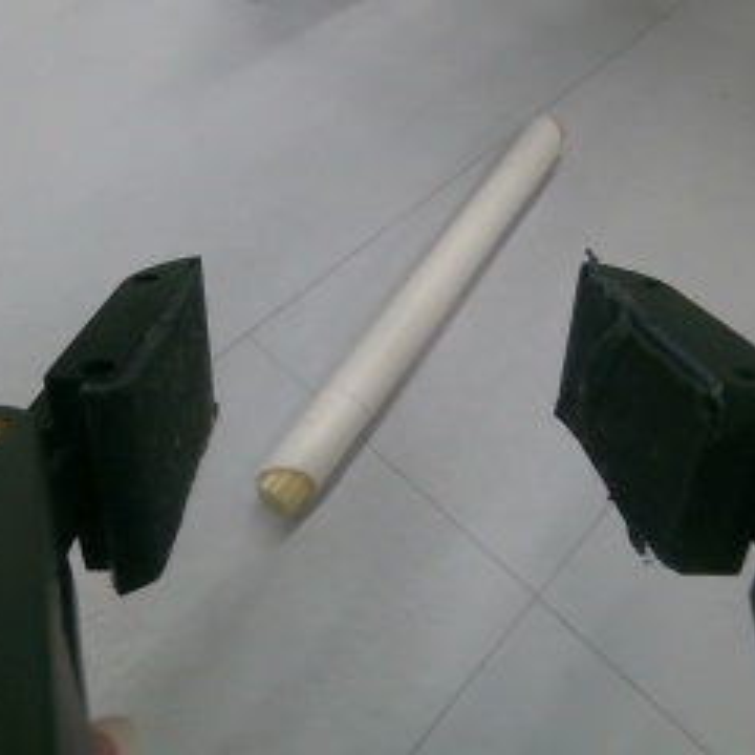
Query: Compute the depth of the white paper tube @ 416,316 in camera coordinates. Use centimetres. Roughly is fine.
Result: 17 cm.
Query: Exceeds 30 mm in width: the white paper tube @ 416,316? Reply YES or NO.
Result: NO.
